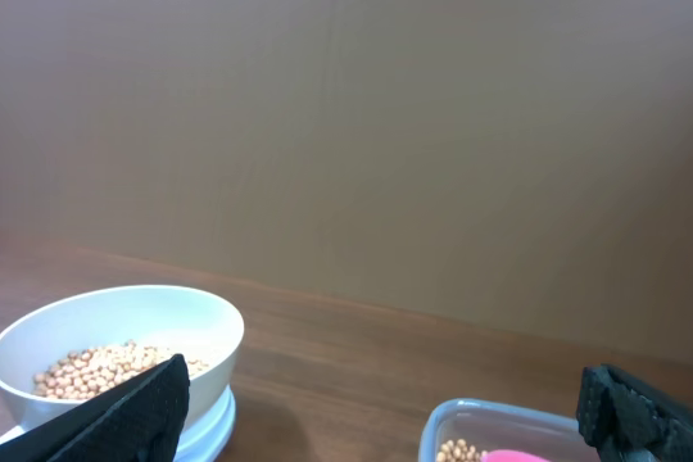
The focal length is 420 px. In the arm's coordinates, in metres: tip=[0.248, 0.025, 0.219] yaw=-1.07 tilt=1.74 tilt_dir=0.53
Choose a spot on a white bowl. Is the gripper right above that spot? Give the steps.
White bowl: pixel (180, 318)
Where the gripper would land: below the picture
Gap right in the picture ≈ -0.187 m
Gap up in the picture ≈ 0.279 m
Picture right, in the arm's axes = (cos(yaw), sin(yaw)) = (cos(-1.07), sin(-1.07)) = (0.480, -0.877)
Picture up, in the arm's axes = (-sin(yaw), cos(yaw)) = (0.877, 0.480)
Move = gap right × picture right + gap up × picture up = -0.187 × (0.480, -0.877) + 0.279 × (0.877, 0.480) = (0.155, 0.298) m
Goal = tip + move = (0.248, 0.025) + (0.155, 0.298) = (0.403, 0.323) m
Distance to move = √(0.155² + 0.298²) = 0.336 m
Lined up (within 0.02 m)? 0.336 ≥ 0.02, so no
